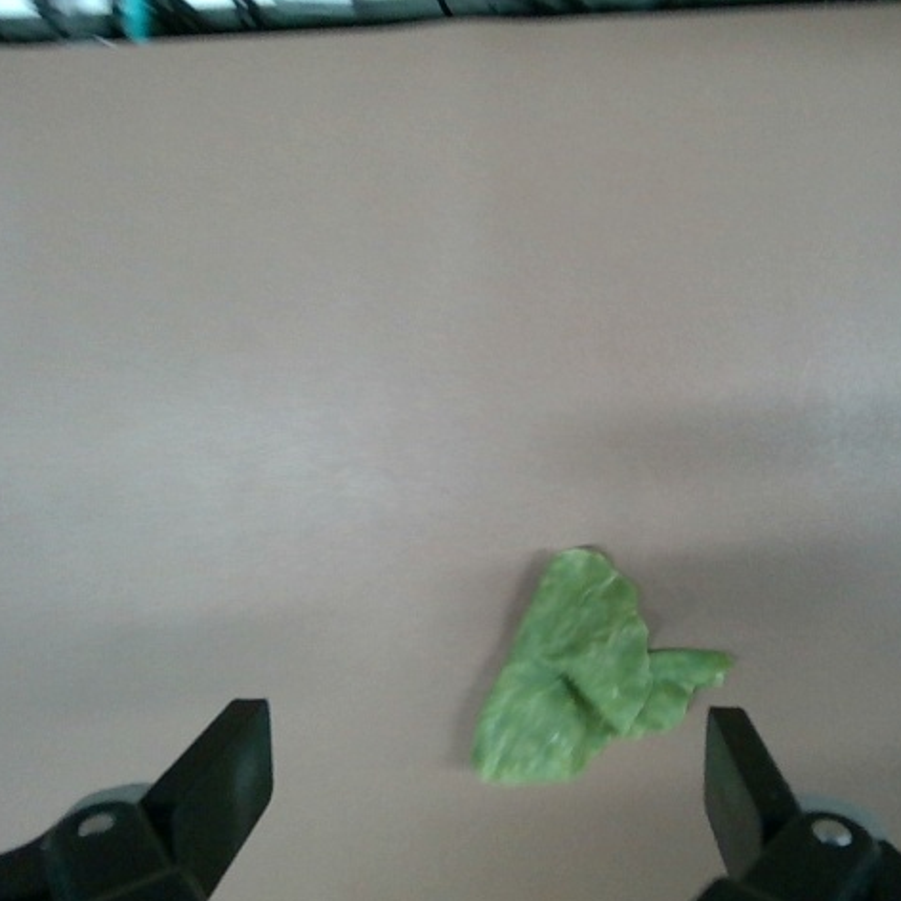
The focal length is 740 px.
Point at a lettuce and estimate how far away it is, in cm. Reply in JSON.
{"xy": [588, 674], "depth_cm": 34.2}
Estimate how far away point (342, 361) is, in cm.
35.9
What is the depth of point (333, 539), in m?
0.359
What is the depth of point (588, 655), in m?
0.342
